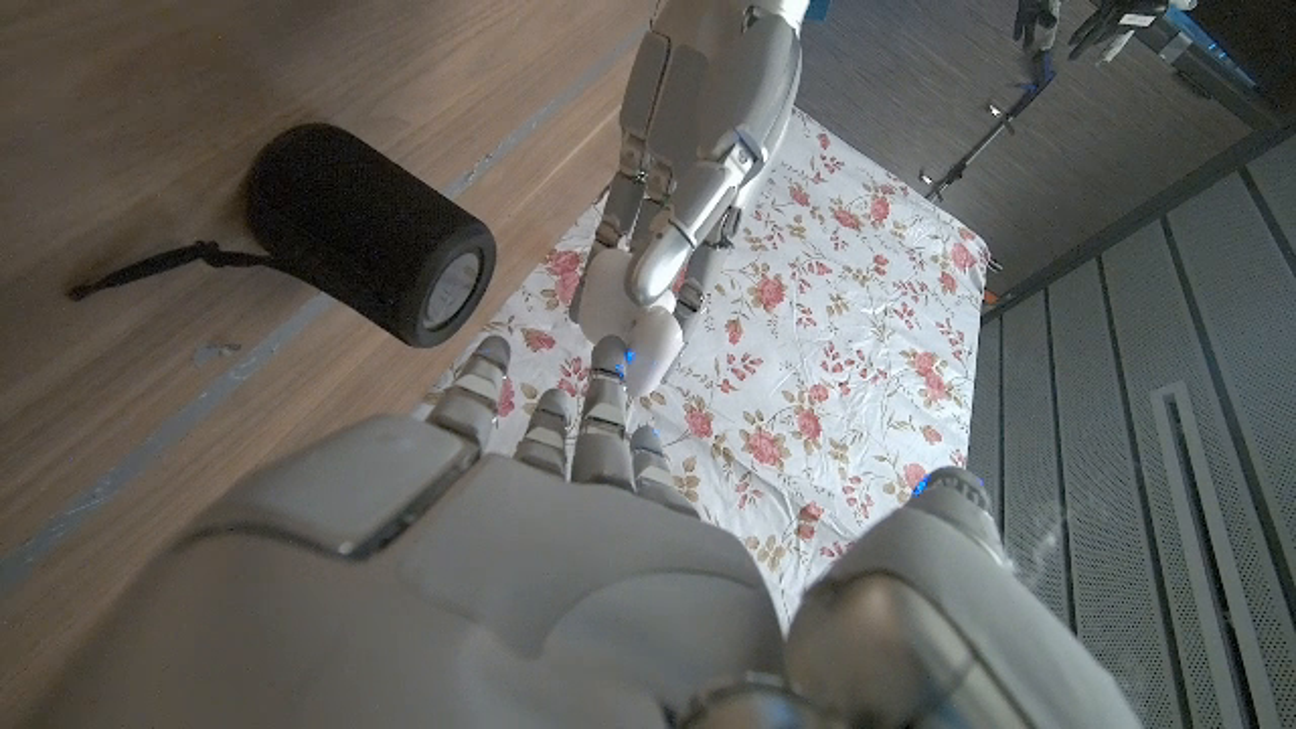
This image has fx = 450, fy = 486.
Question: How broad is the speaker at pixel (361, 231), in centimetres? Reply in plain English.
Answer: The speaker at pixel (361, 231) is roughly 7.4 centimetres across.

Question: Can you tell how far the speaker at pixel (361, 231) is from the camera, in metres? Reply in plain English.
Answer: Seen from the camera, the speaker at pixel (361, 231) lies at a depth of 0.229 metres.

